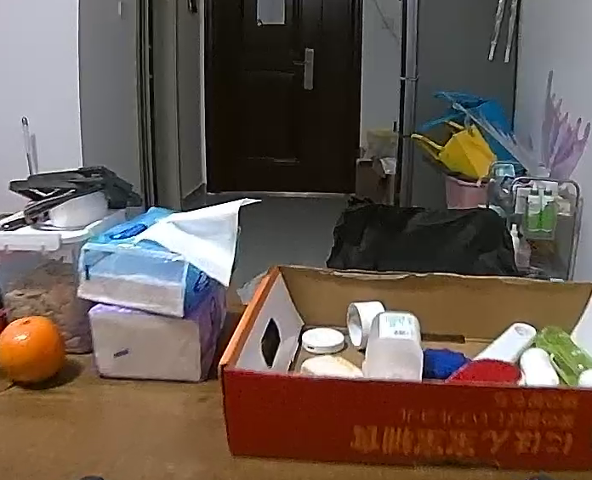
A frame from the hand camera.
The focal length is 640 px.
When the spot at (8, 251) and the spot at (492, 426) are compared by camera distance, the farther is the spot at (8, 251).
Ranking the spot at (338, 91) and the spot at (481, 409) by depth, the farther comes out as the spot at (338, 91).
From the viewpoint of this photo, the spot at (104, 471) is 41.7 cm away.
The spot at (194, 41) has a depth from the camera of 465.8 cm.
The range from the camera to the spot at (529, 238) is 202.0 cm.
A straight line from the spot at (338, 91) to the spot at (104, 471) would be 463.8 cm long.
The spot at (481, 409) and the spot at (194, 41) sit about 464.9 cm from each other.
